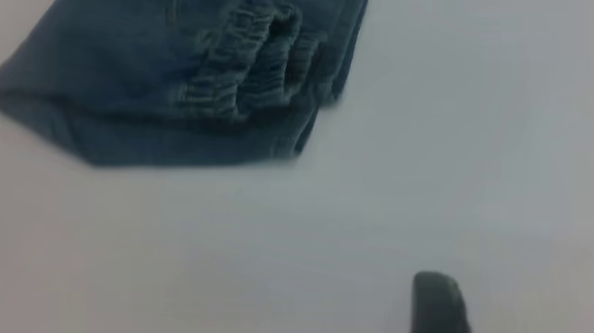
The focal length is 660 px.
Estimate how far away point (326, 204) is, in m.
0.522
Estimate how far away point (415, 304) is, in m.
0.466
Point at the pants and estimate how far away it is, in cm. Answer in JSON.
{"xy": [134, 35], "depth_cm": 57.7}
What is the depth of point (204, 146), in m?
0.544
